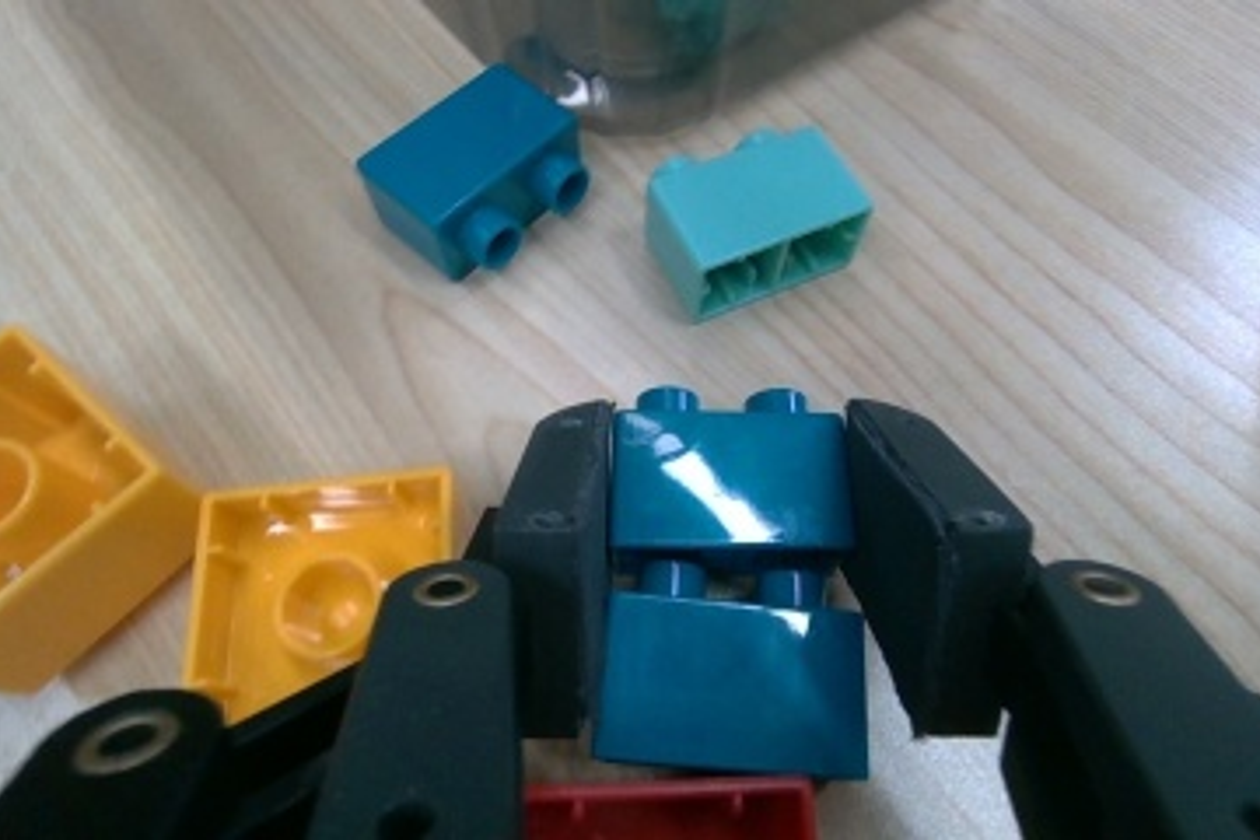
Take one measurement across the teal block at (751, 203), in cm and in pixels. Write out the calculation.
Physical span ~ 2.3 cm
Edges: (733, 153), (783, 287)
Apparent span = sqrt((783 - 733)**2 + (287 - 153)**2) = 143 px
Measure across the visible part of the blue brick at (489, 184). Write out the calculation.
Physical span ~ 2.6 cm
Edges: (434, 106), (522, 232)
Apparent span = sqrt((522 - 434)**2 + (232 - 106)**2) = 154 px
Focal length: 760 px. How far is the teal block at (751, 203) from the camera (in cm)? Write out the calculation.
Distance from the camera = focal length * physical span / apparent span = 760 * 2.3 / 143 = 12.2 cm
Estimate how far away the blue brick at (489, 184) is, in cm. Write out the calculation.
Distance from the camera = focal length * physical span / apparent span = 760 * 2.6 / 154 = 12.8 cm
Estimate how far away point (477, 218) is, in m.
0.120
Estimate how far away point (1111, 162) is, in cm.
14.6
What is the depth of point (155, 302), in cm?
12.5
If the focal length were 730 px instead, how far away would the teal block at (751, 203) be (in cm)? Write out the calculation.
Distance from the camera = focal length * physical span / apparent span = 730 * 2.3 / 143 = 11.7 cm
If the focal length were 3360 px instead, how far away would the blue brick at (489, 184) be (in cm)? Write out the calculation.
Distance from the camera = focal length * physical span / apparent span = 3360 * 2.6 / 154 = 56.7 cm
